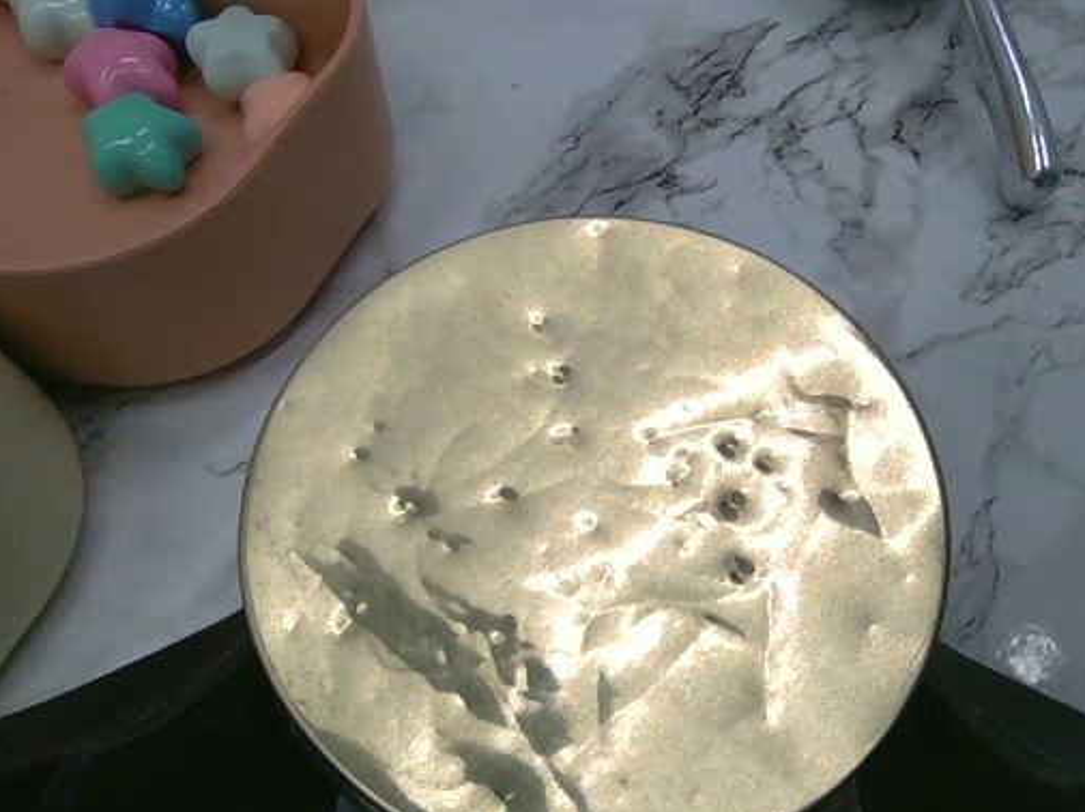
the gold lid @ (598, 548) physical width:
80 mm
the gold lid @ (598, 548) depth:
95 mm
